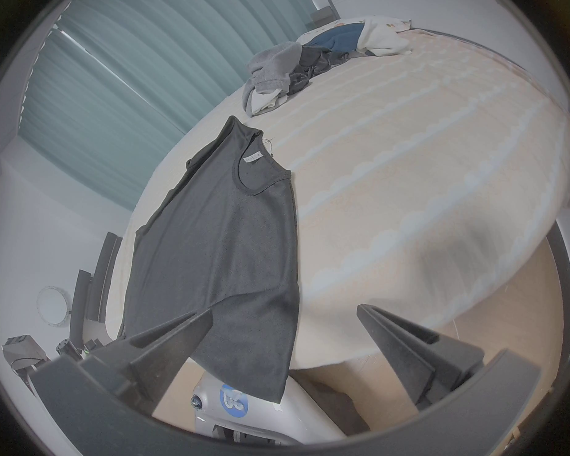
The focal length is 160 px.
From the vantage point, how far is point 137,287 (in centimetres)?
31.0

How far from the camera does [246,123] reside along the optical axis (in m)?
0.39

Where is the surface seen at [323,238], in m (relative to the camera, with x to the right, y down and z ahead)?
(0.036, 0.010, 0.146)

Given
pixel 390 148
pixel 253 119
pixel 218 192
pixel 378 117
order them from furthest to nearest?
pixel 253 119 > pixel 218 192 > pixel 378 117 > pixel 390 148

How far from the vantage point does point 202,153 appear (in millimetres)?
373

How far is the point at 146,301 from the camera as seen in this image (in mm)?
252

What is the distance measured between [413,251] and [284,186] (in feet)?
0.51

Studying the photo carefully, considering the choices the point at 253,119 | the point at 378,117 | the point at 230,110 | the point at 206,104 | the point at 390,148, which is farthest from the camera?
the point at 206,104

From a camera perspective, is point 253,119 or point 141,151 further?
point 141,151

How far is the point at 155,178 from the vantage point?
2.943 feet

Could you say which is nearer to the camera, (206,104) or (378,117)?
(378,117)

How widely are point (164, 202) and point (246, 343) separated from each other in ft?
1.64

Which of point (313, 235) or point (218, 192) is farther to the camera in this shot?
point (218, 192)

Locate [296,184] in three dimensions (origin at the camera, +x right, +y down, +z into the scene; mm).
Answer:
(14, -54, 194)

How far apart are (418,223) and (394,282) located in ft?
0.17

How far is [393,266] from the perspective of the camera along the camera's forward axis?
0.11 m

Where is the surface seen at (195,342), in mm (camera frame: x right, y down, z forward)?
(-48, 61, 66)

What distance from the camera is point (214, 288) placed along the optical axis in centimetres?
17.4

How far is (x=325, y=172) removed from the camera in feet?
0.59

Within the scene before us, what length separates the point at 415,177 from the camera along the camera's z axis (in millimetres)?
122

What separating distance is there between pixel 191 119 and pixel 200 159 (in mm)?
1396

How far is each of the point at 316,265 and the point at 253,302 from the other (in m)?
0.07

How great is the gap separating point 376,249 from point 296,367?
0.429 ft
